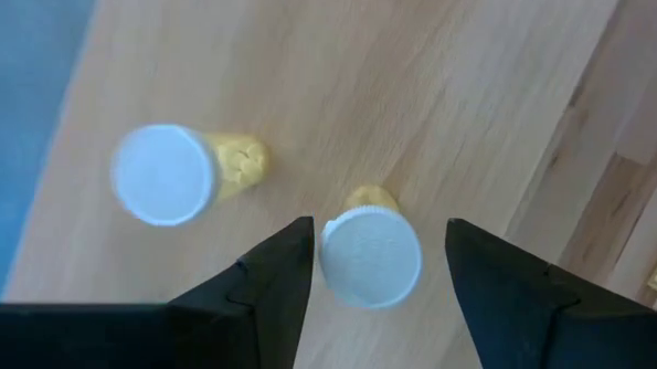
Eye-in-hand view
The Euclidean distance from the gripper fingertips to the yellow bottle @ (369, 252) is 0.020 metres.
